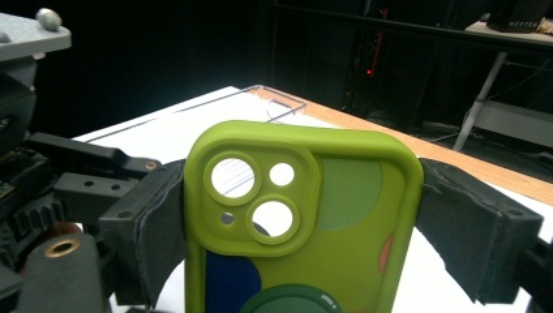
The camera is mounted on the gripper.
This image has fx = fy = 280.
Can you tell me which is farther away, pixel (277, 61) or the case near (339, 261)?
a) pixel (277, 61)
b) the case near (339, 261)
a
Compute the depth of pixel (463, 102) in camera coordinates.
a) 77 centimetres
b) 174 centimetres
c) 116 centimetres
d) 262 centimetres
b
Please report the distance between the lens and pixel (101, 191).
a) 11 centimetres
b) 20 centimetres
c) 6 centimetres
a
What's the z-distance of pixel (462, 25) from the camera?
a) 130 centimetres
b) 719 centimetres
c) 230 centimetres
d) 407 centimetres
a
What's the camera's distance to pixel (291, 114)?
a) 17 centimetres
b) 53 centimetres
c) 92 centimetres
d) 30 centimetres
b
